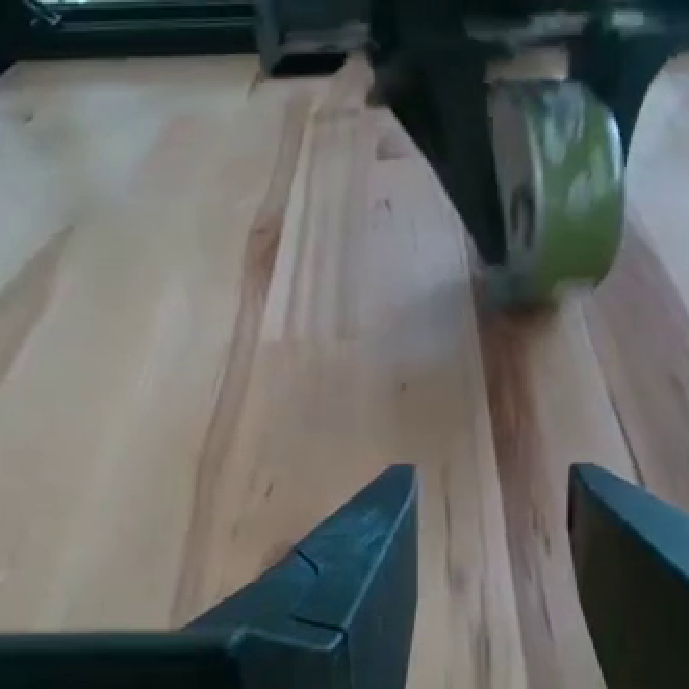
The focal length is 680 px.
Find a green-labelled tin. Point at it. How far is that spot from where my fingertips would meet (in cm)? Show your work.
Where the fingertips would meet: at (507, 494), depth ≈ 10.9 cm
Green-labelled tin: at (563, 177), depth ≈ 22.3 cm
Ahead = object depth − fingertip depth = 22.3 − 10.9 = 11.4 cm
Right of the fingertips ≈ 2.9 cm
Down from the fingertips ≈ -8.5 cm
Straight-line distance = √(ahead² + right² + down²) = √(11.4² + 2.9² + (-8.5)²) = 14.5 cm
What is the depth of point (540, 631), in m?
0.182
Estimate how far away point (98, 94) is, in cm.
45.0
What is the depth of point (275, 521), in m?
0.207
